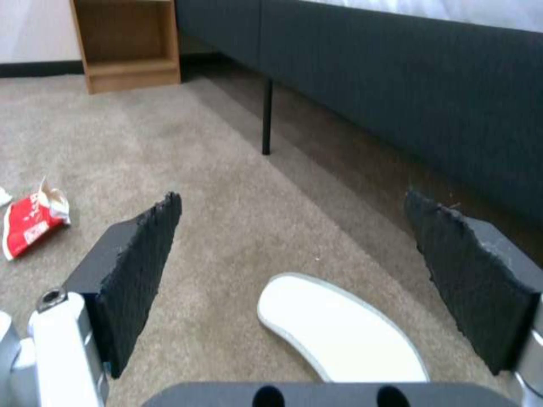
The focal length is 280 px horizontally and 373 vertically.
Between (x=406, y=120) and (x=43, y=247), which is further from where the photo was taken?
(x=43, y=247)

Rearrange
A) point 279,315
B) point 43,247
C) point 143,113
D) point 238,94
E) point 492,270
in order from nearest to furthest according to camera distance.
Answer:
1. point 492,270
2. point 279,315
3. point 43,247
4. point 143,113
5. point 238,94

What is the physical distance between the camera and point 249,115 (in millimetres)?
1108

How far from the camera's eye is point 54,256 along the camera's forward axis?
52.0 centimetres

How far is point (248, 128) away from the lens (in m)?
1.015

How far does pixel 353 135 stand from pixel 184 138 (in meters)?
0.597

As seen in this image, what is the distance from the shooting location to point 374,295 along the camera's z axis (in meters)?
0.495

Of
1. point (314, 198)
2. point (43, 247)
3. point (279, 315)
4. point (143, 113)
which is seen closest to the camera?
point (279, 315)

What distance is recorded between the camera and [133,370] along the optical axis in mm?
382

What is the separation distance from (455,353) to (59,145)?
3.513 feet

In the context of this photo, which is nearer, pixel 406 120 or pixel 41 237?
pixel 406 120

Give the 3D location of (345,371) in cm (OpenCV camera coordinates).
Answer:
(9.6, 16.7, 36.4)

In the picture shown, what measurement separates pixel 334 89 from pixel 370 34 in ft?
0.360

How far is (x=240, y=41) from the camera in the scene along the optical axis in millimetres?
849

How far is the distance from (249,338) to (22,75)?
1.544 m

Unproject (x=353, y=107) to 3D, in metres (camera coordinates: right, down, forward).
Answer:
(0.156, -0.137, 0.532)

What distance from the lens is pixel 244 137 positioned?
0.957 metres

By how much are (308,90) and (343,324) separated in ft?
1.303

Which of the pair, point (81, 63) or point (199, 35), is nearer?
point (199, 35)

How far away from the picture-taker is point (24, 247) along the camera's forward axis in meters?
0.504

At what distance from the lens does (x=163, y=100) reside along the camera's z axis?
118.0cm

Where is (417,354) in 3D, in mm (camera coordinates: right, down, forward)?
(204, 159, 386)

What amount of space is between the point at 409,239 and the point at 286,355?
35.7 centimetres
